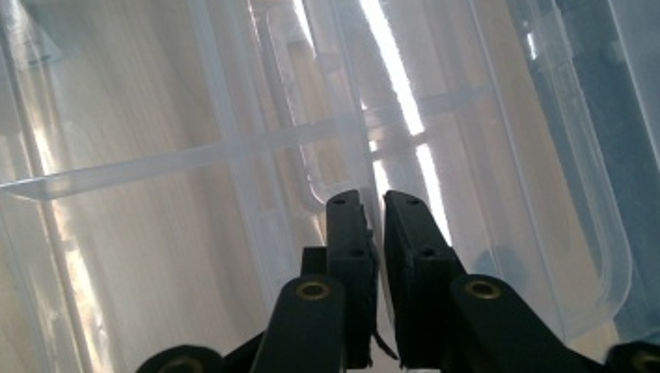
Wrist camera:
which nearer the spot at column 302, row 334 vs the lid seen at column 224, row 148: The spot at column 302, row 334.
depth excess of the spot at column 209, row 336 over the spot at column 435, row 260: 0.151 m.
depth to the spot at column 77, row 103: 0.233 m.
